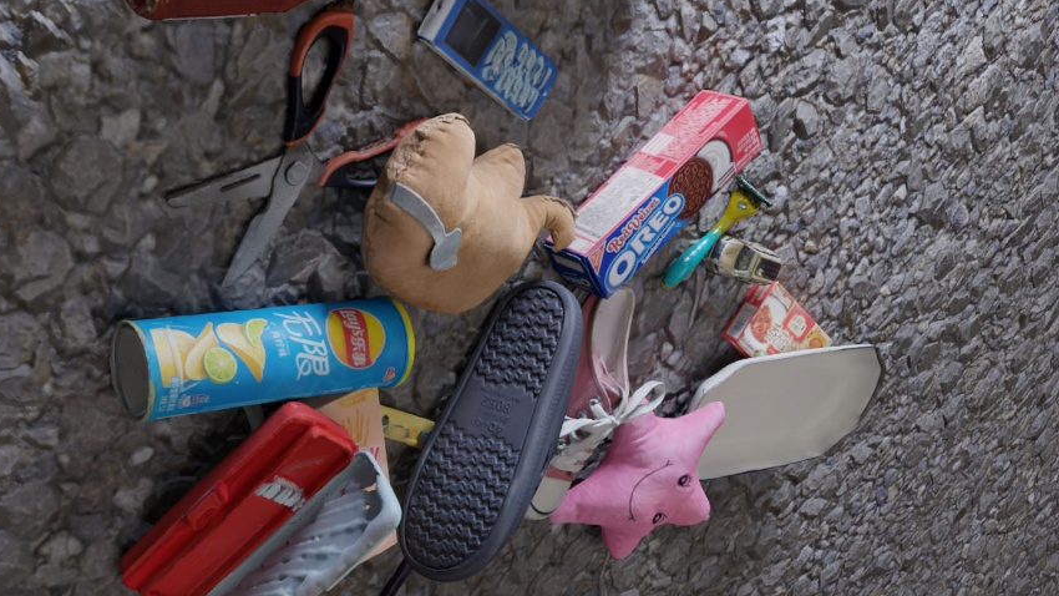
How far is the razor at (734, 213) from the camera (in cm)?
107.7
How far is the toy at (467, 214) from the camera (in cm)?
86.9
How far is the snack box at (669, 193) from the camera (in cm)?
98.6
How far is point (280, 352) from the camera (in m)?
0.78
